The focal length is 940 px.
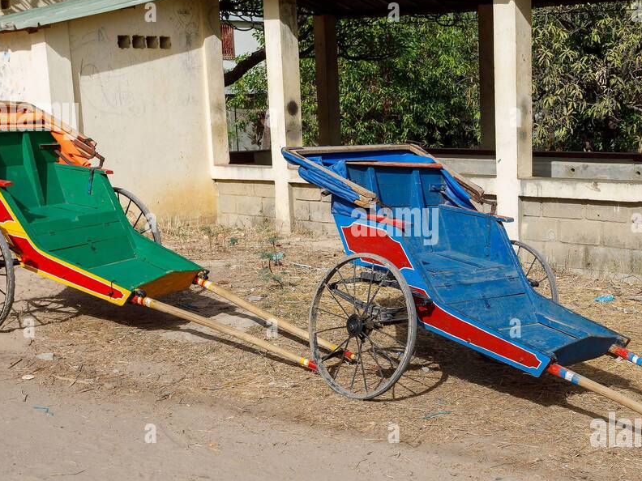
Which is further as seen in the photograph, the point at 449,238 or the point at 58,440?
the point at 449,238

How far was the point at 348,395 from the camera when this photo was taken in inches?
251

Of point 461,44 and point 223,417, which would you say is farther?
point 461,44

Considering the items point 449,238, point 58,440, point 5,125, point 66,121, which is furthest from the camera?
point 66,121

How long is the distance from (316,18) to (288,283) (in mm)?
7683

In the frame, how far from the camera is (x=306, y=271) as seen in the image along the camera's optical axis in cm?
1029

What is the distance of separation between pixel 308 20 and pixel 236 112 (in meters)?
6.17

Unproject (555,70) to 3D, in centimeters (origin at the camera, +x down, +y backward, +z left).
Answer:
(-349, -1917, -482)

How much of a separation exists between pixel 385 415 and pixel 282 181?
662cm

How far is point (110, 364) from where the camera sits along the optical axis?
7474 mm

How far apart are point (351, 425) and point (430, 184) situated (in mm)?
2301

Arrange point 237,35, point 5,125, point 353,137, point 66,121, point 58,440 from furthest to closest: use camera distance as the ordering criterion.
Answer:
point 237,35 → point 353,137 → point 66,121 → point 5,125 → point 58,440

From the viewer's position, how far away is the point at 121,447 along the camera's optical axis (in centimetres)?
579

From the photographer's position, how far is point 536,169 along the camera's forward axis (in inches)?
533

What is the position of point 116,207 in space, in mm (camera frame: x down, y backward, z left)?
(-289, -8543, 1807)

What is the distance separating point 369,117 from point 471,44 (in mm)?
3418

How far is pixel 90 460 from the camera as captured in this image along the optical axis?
221 inches

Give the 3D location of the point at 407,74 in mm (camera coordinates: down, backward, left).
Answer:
(-3565, -20300, -1860)

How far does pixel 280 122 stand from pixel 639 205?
499 cm

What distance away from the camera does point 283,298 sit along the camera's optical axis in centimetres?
911

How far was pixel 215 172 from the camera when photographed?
1333 cm

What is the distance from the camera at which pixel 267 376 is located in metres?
7.03

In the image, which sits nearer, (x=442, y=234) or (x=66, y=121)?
(x=442, y=234)
